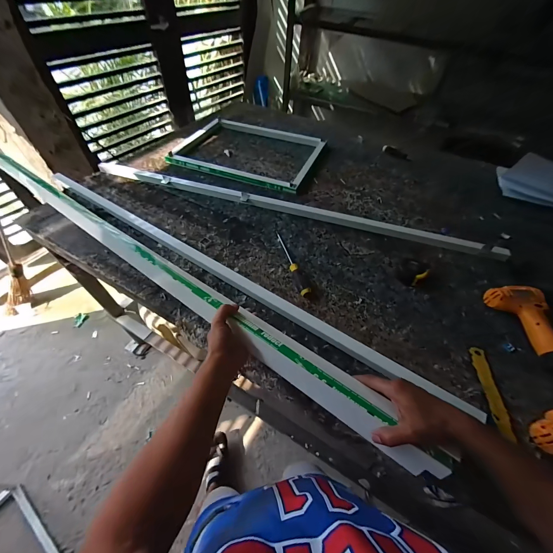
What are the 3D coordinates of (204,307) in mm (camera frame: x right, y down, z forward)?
(-136, 59, 491)

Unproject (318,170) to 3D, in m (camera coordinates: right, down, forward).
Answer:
(0.165, -0.419, 1.021)

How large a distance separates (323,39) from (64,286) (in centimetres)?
277.7

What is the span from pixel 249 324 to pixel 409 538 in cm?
33.7

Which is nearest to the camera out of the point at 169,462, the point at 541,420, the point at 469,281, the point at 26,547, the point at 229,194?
the point at 169,462

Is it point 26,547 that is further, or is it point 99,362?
point 99,362

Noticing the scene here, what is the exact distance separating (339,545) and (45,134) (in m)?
1.577

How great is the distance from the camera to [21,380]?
1472 mm

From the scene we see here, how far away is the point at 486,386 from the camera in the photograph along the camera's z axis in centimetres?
51.3

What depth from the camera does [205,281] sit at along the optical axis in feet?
2.178

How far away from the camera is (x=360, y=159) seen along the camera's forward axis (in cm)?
110.1

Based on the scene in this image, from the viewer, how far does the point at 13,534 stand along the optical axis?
103.6cm

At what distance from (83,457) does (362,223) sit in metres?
1.591

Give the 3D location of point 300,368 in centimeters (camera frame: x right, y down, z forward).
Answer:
(3.9, 15.0, 41.9)

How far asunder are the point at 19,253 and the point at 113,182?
1766 millimetres

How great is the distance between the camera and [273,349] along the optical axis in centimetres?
43.8

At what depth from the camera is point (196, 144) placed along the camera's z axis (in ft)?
3.747

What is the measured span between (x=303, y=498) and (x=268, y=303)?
36.8 cm

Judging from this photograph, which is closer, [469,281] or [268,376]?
[268,376]

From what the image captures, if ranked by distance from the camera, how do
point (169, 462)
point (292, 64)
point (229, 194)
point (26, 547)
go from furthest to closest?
1. point (292, 64)
2. point (26, 547)
3. point (229, 194)
4. point (169, 462)

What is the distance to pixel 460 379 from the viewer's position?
1.677 feet

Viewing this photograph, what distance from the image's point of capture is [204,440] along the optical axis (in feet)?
1.177
